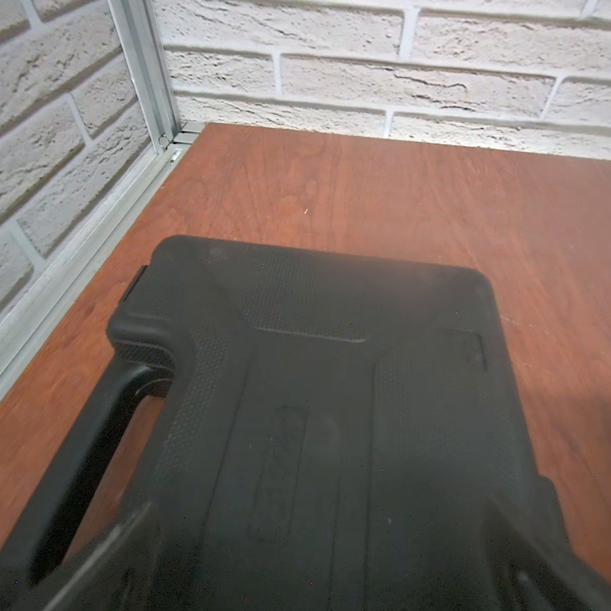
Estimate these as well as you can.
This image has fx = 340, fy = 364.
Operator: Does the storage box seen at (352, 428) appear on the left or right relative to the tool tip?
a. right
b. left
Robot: a. right
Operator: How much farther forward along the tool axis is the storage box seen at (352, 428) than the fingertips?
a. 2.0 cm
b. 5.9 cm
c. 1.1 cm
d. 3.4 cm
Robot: d. 3.4 cm
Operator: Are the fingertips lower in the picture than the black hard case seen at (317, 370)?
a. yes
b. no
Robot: a. yes
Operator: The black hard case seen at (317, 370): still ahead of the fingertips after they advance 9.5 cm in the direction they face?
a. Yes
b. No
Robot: b. No
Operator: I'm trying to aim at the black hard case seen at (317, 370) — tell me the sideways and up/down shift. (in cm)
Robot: 0.2 cm to the left, then 0.4 cm up
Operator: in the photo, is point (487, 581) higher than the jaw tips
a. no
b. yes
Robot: a. no
